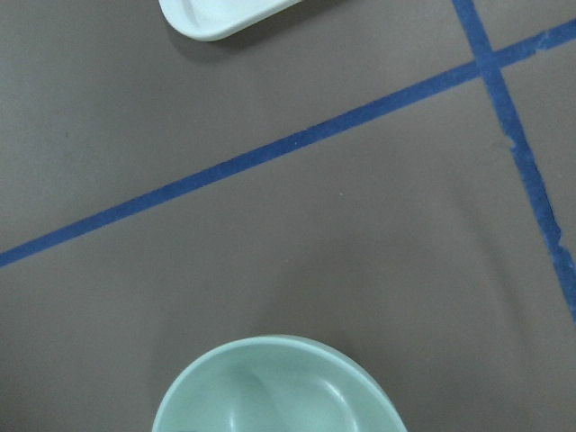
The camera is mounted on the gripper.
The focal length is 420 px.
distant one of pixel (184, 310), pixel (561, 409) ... Pixel (184, 310)
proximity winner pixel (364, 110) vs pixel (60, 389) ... Pixel (364, 110)
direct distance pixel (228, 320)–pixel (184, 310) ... 31 millimetres
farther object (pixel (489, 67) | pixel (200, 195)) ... Pixel (200, 195)
